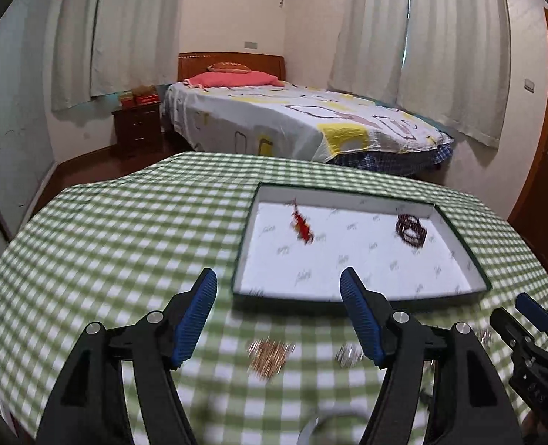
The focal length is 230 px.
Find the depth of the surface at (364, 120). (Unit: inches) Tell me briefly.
That's 32.5 inches.
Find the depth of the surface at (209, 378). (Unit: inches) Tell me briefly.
That's 6.1 inches.
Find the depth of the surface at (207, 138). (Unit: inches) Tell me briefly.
That's 47.2 inches.
